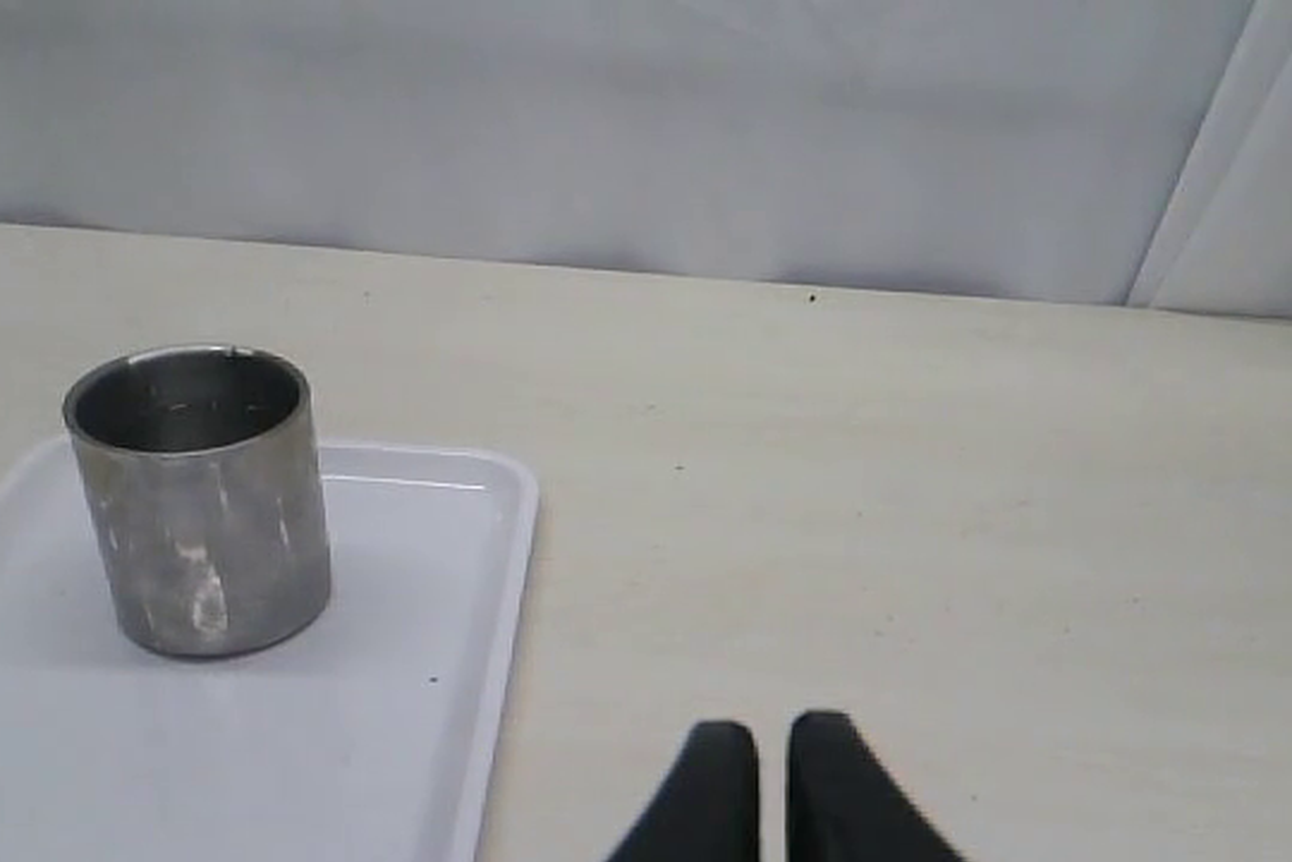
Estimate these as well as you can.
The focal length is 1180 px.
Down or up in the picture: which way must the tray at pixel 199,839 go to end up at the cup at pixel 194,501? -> Up
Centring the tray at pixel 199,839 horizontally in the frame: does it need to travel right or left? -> Right
